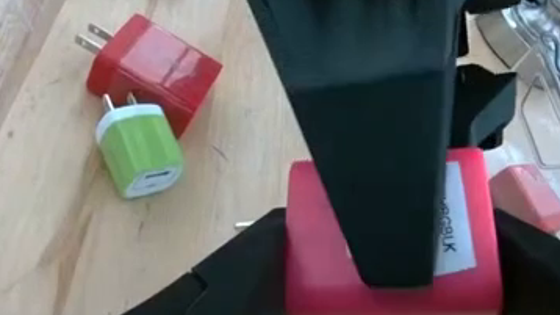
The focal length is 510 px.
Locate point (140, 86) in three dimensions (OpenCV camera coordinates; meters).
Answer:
(-0.069, -0.035, 0.260)

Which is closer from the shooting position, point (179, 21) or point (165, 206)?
point (165, 206)

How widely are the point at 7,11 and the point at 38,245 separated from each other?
13.4 centimetres

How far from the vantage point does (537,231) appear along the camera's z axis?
0.087 m

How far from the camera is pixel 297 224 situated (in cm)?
9.4

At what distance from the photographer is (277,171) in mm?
302

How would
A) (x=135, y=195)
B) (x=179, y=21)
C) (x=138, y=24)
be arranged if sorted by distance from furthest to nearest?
1. (x=179, y=21)
2. (x=138, y=24)
3. (x=135, y=195)

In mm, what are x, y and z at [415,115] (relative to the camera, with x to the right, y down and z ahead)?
(22, -7, 79)

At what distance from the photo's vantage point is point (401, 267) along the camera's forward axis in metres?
0.079

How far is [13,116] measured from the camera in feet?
0.809

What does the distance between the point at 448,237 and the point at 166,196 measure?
19.3cm

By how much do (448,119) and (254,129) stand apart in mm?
237

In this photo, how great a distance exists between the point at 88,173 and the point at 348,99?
0.193 metres

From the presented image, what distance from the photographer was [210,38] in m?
0.340

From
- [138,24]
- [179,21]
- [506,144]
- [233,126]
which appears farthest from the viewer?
[506,144]

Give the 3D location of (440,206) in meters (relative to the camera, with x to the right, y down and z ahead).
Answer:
(0.026, 0.008, 0.079)

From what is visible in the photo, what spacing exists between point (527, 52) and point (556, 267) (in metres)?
0.533

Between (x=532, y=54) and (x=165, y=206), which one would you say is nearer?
(x=165, y=206)

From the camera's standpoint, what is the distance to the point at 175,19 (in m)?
0.334

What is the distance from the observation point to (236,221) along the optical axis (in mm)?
270

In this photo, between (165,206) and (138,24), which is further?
(138,24)

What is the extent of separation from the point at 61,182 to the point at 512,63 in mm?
483

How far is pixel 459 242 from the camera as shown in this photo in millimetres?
85
